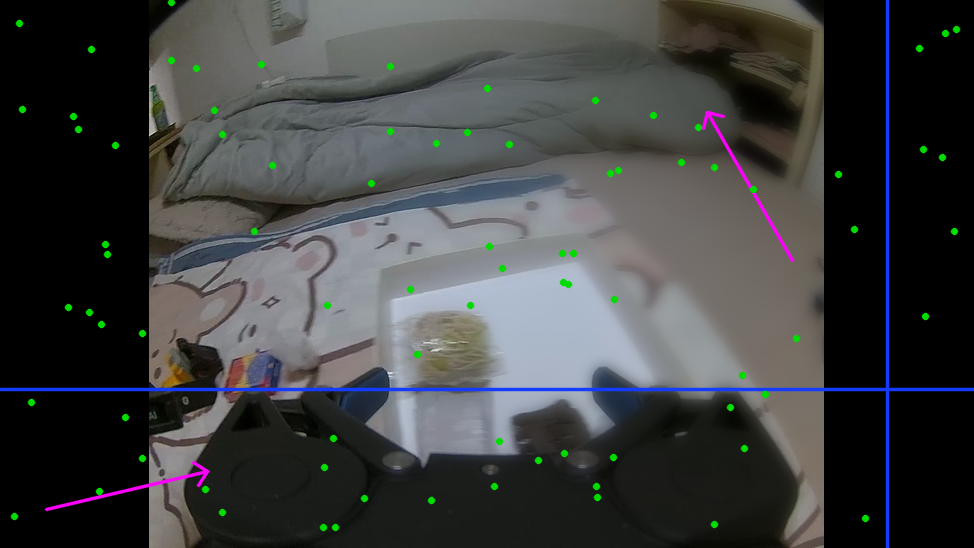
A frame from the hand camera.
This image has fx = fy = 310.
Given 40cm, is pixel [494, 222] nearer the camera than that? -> no
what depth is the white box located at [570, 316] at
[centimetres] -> 37.0
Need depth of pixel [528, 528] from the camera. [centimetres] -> 4.0
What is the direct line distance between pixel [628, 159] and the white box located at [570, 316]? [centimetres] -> 59.7
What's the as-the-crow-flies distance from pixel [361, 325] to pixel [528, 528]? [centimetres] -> 37.3
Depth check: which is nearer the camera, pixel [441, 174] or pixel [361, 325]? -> pixel [361, 325]
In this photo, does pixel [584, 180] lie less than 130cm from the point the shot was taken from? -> yes
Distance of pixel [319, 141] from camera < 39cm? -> no
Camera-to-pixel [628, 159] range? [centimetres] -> 73.6
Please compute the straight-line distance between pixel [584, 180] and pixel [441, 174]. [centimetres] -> 31.5
